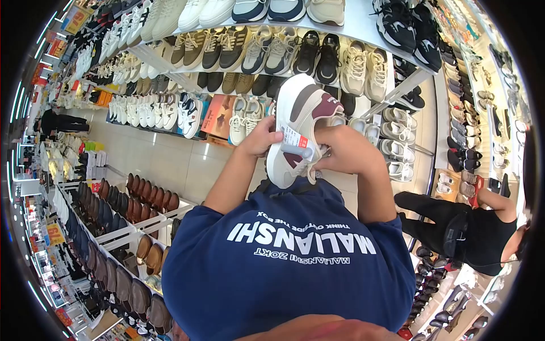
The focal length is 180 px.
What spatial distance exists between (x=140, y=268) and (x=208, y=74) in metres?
1.443

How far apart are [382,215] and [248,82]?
3.381 feet

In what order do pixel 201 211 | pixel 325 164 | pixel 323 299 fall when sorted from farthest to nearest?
pixel 201 211 > pixel 325 164 > pixel 323 299

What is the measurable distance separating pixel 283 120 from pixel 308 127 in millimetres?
55

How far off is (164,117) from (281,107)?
1.122 m

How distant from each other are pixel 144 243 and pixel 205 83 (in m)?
1.092

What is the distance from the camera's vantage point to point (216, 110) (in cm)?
114.5

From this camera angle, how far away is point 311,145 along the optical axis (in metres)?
0.290

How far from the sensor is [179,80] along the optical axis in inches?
37.06

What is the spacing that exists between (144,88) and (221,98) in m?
0.814

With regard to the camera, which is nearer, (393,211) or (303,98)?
(303,98)

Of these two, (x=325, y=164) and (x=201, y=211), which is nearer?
(x=325, y=164)

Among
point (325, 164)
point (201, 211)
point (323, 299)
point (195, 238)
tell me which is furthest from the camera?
point (201, 211)

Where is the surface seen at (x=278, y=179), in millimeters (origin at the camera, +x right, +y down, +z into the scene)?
(18, 25, 402)

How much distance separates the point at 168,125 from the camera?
108.9 cm

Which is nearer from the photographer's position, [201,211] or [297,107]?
[297,107]

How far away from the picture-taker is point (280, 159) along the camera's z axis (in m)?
0.369

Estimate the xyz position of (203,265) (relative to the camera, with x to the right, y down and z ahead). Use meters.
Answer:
(-0.093, 0.134, 0.202)

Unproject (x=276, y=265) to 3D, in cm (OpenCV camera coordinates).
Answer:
(0.8, 12.1, 19.7)

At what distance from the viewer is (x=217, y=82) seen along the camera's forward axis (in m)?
1.057

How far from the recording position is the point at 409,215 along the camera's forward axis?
4.879 feet

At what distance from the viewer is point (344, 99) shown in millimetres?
919

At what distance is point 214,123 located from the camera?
1147 millimetres
